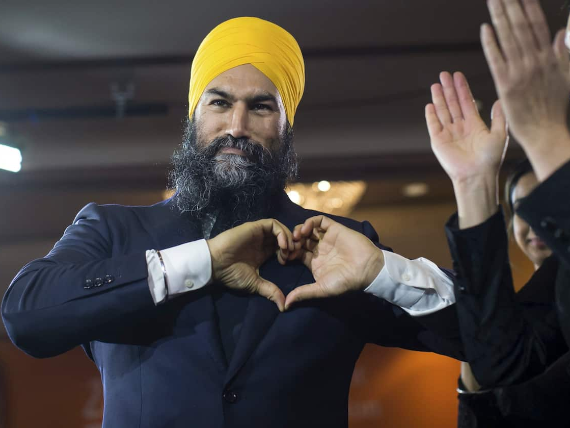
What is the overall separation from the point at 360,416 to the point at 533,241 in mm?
2589

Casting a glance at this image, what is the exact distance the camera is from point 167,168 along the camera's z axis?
5859mm

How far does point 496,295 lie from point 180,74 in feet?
13.1

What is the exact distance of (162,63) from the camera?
4730 mm

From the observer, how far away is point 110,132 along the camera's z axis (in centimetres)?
594

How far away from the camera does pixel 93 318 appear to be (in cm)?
152

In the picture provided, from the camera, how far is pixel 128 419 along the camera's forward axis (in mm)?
1608

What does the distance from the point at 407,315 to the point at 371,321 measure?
0.12 m

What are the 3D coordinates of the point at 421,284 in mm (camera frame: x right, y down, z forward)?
(330, 170, 1621)

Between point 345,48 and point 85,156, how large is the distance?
278 centimetres

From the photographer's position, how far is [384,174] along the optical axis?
6.12m

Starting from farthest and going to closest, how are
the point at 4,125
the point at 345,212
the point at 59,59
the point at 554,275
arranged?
the point at 345,212 > the point at 4,125 > the point at 59,59 > the point at 554,275

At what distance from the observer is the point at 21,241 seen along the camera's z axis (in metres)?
7.83

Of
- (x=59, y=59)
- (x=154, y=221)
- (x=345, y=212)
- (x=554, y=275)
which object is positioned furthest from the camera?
(x=345, y=212)

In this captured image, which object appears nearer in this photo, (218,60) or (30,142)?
(218,60)

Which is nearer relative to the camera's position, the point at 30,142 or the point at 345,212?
the point at 30,142

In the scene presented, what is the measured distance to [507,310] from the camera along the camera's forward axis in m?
1.36

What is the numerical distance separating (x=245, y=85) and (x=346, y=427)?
1026 millimetres

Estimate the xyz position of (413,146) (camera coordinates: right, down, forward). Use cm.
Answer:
(116, -61, 604)

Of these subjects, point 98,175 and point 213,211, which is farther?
point 98,175

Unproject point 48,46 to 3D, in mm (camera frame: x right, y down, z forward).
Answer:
(-1571, -1112, 4459)

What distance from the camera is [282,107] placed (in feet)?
6.93

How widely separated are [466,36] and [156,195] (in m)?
3.94
